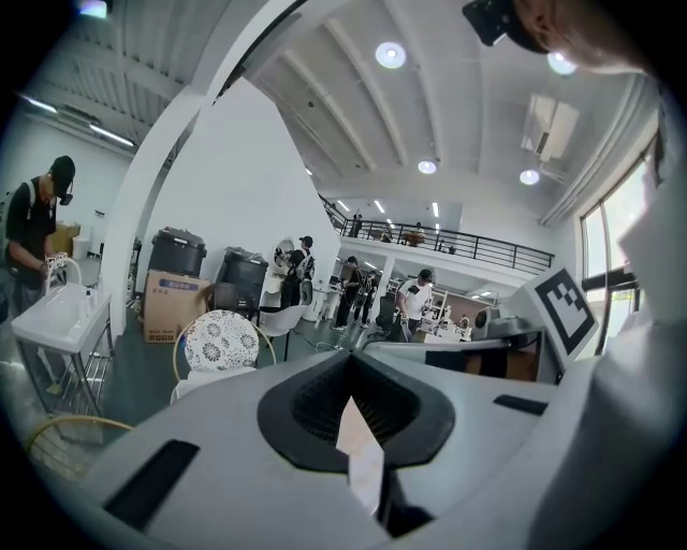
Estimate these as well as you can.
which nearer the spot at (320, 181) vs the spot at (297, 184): the spot at (297, 184)
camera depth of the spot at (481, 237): 4.22 m
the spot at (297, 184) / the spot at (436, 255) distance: 4.31 m
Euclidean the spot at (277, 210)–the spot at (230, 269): 1.42 m
